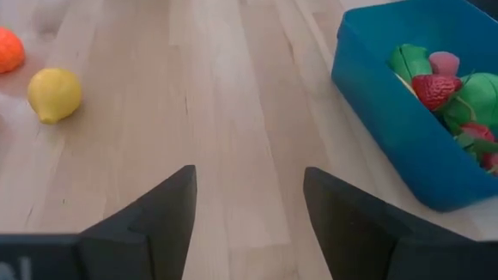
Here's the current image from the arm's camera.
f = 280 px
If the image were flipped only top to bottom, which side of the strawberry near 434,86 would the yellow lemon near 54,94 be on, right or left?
left

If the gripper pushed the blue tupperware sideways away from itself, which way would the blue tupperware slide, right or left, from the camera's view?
right

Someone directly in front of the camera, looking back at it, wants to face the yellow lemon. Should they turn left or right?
right

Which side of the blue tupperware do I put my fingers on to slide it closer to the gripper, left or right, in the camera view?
right

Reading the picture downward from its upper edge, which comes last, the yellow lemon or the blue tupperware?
the yellow lemon

